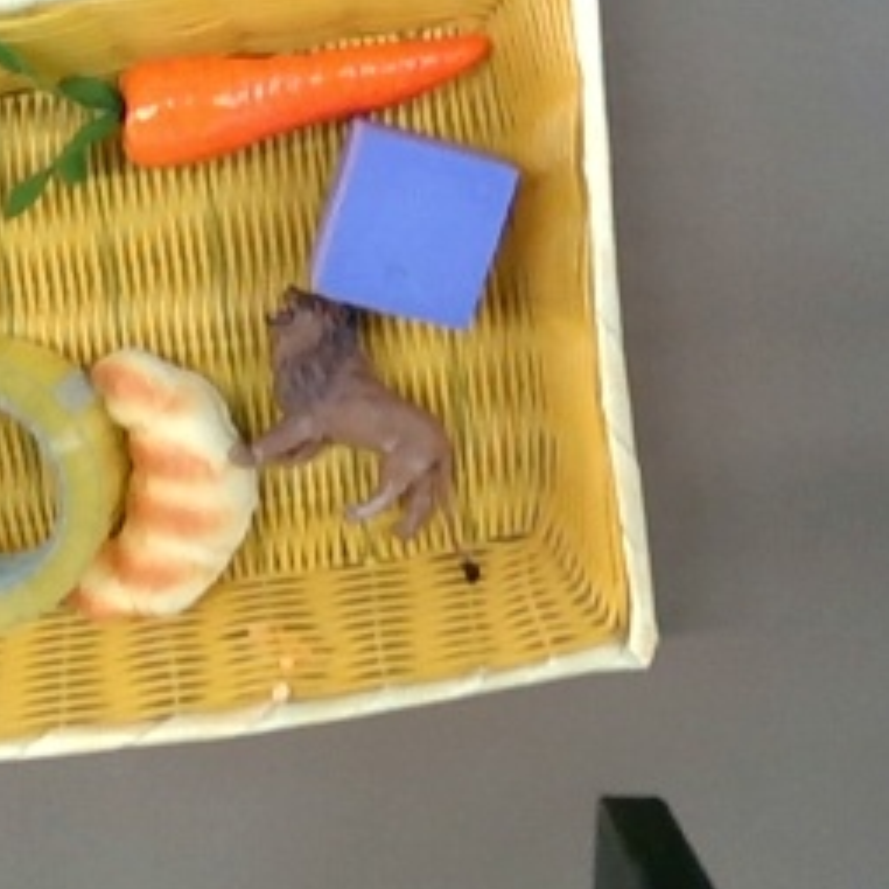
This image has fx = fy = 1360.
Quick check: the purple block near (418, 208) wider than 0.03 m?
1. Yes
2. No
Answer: 1
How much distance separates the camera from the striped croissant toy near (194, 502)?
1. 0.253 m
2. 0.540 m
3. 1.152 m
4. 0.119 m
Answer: 2
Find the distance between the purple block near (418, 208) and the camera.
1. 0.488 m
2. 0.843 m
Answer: 1
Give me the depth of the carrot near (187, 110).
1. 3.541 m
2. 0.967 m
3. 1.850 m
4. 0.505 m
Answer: 4
